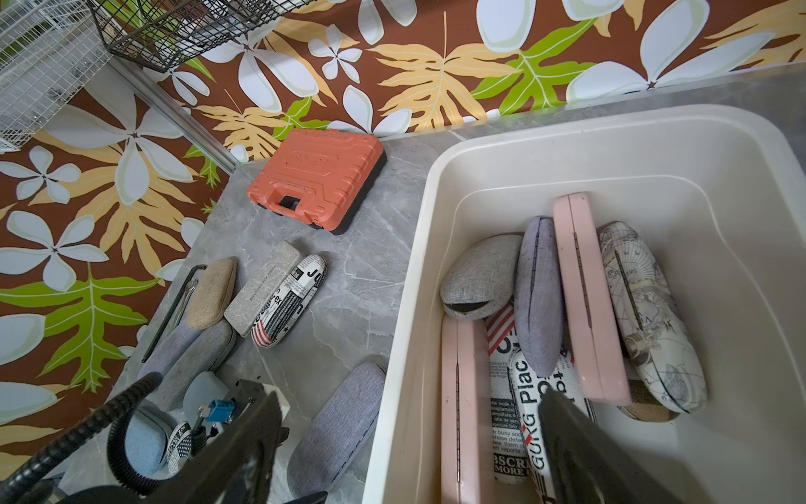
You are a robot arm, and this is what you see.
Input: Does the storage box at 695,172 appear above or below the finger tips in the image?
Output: Above
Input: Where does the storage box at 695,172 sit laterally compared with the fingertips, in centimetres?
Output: right 22.5
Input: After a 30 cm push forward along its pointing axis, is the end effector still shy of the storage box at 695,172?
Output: No
